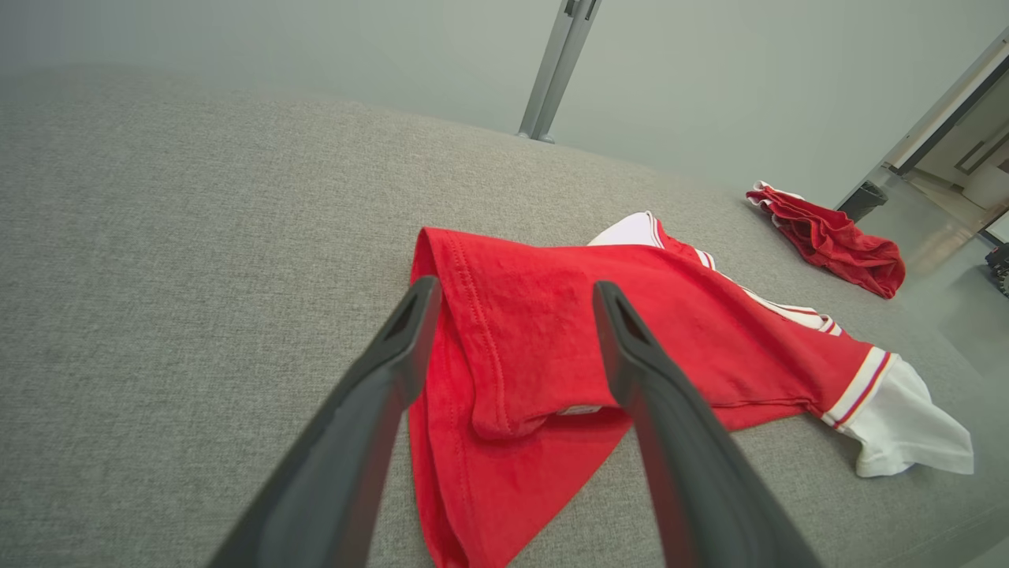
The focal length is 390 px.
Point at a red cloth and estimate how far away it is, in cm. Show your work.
Pixel: (853, 253)
Endpoints: (812, 263), (837, 210)
Apparent size = sqrt((837 - 812)^2 + (263 - 210)^2) = 59 px
Physical size: about 6.4 cm
Depth = focal length * physical size / apparent size = 390 * 6.4 / 59 = 42.3 cm
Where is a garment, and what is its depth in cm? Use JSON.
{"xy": [520, 424], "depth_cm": 17.2}
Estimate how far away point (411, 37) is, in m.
0.621
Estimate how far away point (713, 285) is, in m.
0.253
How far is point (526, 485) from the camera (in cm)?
17.8
